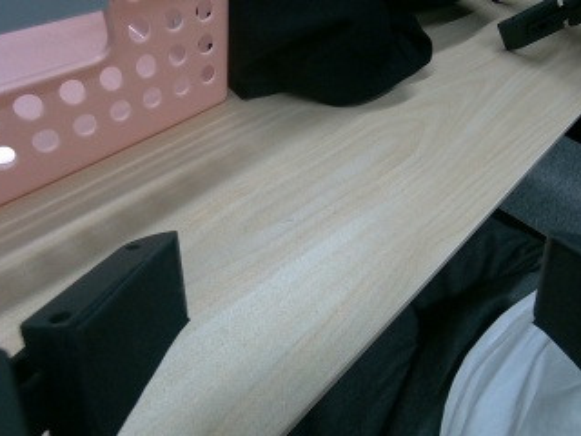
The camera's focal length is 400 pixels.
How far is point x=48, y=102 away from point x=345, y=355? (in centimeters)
13.8 cm.
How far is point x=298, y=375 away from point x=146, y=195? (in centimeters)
9.9 cm.
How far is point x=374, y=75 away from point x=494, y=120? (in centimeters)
8.0 cm.
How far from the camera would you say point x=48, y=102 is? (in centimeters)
14.8 cm.
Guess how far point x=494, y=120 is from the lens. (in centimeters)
23.0 cm.
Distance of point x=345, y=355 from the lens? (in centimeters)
13.6 cm.
